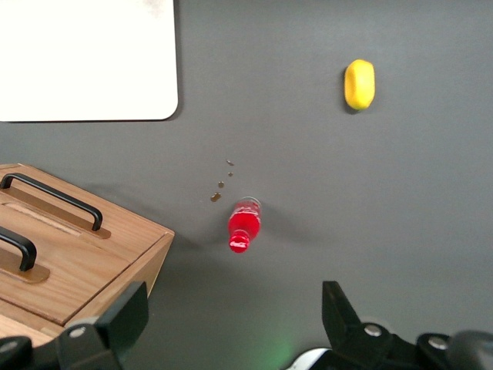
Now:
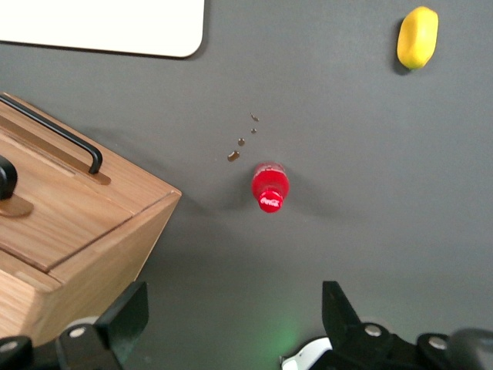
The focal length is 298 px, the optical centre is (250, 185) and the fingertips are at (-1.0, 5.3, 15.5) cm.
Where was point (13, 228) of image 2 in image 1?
[36, 292]
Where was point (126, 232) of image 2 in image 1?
[124, 280]
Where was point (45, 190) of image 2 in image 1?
[58, 254]
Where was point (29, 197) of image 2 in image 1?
[46, 263]
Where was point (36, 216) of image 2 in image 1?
[52, 279]
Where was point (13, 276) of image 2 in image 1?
[39, 331]
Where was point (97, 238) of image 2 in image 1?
[100, 290]
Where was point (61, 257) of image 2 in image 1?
[73, 311]
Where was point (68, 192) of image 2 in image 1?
[75, 252]
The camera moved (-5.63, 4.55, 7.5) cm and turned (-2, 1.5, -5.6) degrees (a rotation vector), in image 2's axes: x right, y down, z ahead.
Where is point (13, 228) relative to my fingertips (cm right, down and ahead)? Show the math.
In image 1: (36, 292)
Lens distortion: small
With the camera's turn undone = (36, 292) rotated by (2, -1.5, 5.6) degrees = (17, 261)
Shift in y = 261 − 228 = 33 px
Pixels from centre = 261 − 185 = 76 px
Depth = (focal length × move down − pixels from centre × move ahead) ÷ shift = (298 × 4.55 − 76 × 7.5) ÷ 33 = (1355.9 − 570) ÷ 33 = 785.9 ÷ 33 = 23.8 cm
Right of the camera ≈ -19.2 cm
Down from the camera ≈ 3.5 cm
Offset = (right, down, depth) − fingertips = (-19.2, 3.5, 23.8) − (-1.0, 5.3, 15.5) = (-18.2, -1.8, 8.3) cm
Would the fingertips close on that exact spot? no
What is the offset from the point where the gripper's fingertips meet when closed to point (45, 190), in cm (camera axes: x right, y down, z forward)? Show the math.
In image 1: (58, 254)
Lens distortion: small
With the camera's turn undone = (58, 254) rotated by (2, -1.5, 5.6) degrees = (43, 225)
Shift in y = 225 − 190 = 35 px
Pixels from centre = 225 − 185 = 40 px
Depth = (focal length × move down − pixels from centre × move ahead) ÷ shift = (298 × 4.55 − 40 × 7.5) ÷ 35 = (1355.9 − 300) ÷ 35 = 1055.9 ÷ 35 = 30.2 cm
Right of the camera ≈ -21.0 cm
Down from the camera ≈ 0.6 cm
Offset = (right, down, depth) − fingertips = (-21.0, 0.6, 30.2) − (-1.0, 5.3, 15.5) = (-20.0, -4.7, 14.7) cm
Would the fingertips close on that exact spot? no
